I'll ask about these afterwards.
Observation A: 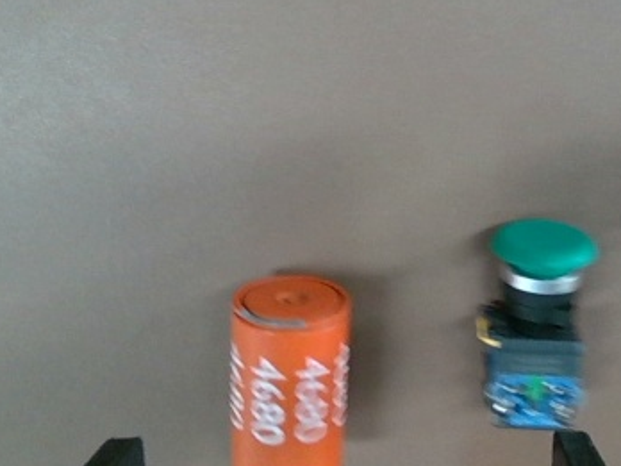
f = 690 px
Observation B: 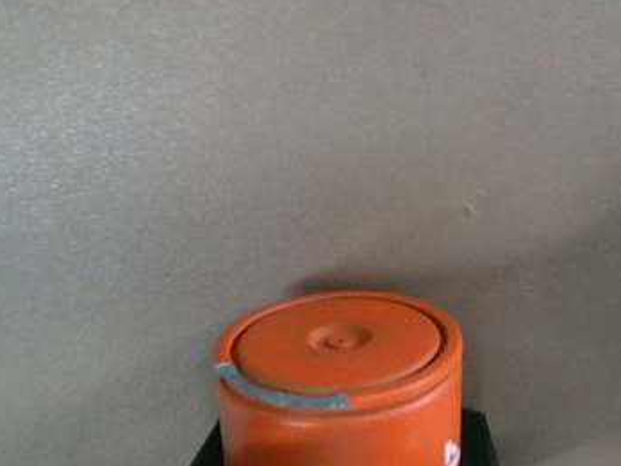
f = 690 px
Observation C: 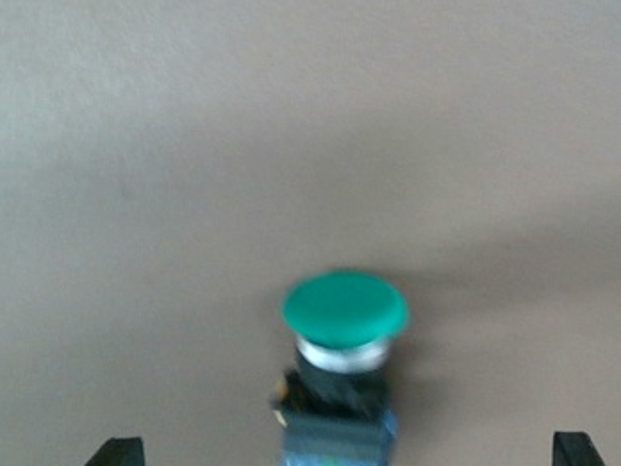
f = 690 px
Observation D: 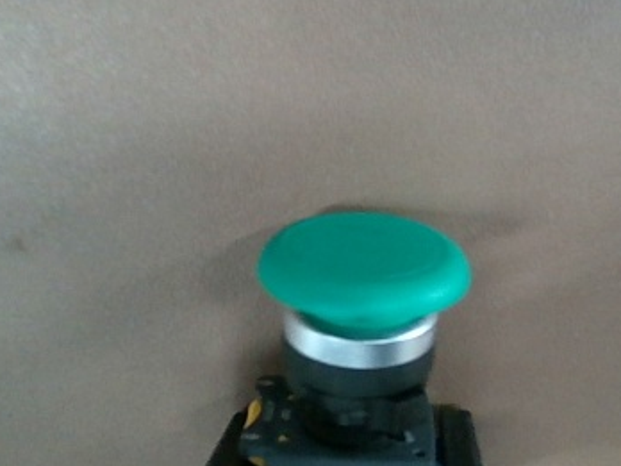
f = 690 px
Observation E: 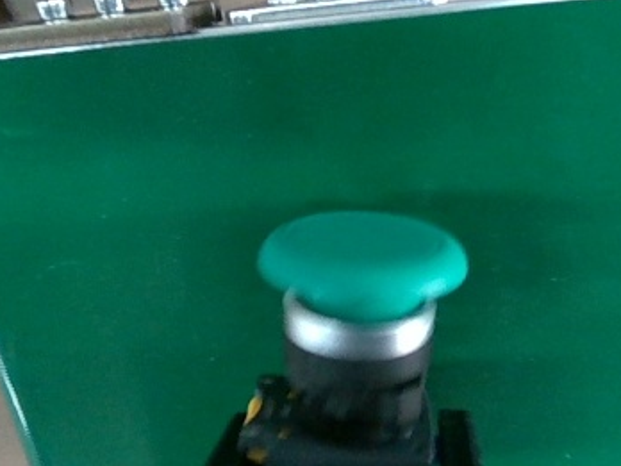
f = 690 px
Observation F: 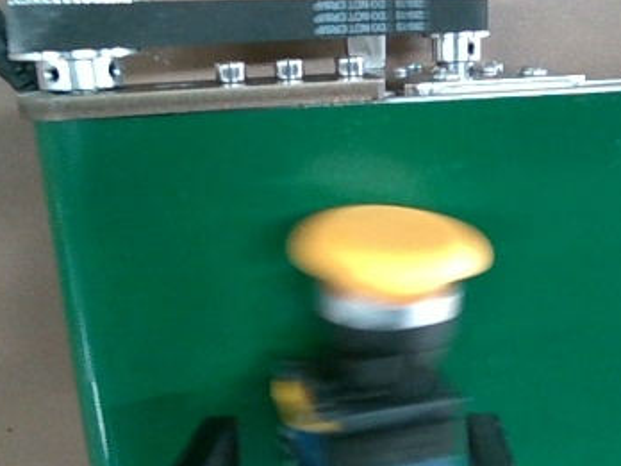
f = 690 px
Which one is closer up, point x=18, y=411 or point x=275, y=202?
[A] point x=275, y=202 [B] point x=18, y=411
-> [A]
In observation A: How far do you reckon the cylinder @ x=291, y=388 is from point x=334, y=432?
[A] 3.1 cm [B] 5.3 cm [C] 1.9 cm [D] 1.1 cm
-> [A]
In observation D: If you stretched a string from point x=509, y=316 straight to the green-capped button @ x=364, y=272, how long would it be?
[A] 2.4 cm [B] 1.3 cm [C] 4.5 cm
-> [C]
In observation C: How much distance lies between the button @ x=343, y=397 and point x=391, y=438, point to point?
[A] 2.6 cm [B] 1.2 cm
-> [A]
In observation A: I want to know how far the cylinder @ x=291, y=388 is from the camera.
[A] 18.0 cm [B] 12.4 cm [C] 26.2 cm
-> [C]
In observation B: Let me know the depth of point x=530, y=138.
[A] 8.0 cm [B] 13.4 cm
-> [B]
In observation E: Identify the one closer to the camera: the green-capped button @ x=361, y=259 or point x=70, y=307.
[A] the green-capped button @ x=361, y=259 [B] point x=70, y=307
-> [A]
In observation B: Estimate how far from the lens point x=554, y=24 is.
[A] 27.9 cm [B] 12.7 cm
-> [B]
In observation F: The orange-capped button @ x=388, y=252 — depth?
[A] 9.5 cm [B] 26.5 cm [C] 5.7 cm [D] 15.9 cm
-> [D]
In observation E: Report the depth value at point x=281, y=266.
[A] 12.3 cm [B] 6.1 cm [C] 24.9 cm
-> [A]
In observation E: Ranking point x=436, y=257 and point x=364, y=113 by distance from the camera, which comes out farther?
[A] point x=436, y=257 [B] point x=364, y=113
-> [B]
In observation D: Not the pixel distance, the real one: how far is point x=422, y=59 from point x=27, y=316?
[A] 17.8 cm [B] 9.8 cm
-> [B]
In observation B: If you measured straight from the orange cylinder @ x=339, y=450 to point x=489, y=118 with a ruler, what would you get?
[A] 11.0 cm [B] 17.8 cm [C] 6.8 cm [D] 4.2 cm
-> [C]
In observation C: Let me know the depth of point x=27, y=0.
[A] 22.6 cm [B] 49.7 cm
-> [A]
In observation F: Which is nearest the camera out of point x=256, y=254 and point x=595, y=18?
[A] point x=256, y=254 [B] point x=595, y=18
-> [A]
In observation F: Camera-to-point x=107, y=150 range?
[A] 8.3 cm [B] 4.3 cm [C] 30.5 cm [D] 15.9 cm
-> [D]
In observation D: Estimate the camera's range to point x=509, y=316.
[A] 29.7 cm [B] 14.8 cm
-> [B]
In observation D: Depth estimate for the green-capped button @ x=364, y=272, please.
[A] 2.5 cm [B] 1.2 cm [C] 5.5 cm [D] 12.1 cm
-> [D]
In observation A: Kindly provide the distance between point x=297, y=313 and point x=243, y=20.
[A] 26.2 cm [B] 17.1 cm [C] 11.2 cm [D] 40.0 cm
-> [C]
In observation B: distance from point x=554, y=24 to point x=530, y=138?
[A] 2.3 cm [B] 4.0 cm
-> [A]
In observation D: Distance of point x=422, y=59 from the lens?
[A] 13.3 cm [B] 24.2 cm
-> [A]
